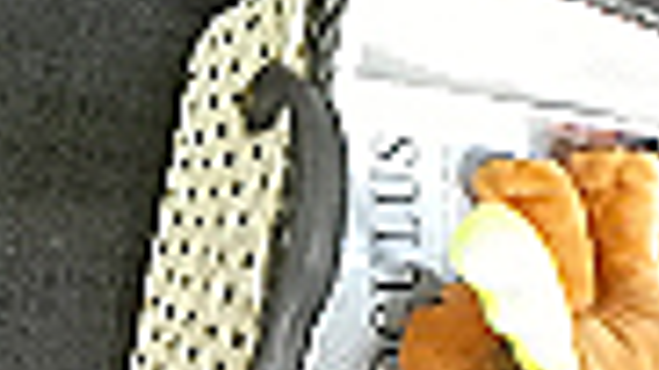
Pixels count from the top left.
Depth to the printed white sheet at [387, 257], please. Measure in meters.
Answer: 0.318 meters
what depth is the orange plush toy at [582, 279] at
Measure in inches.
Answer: 12.7 inches
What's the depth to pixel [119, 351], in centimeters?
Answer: 35.2 centimeters
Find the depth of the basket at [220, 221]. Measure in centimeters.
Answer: 28.8 centimeters
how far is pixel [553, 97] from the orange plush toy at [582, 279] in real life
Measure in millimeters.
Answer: 110 millimeters
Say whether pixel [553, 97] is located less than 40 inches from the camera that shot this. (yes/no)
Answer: yes
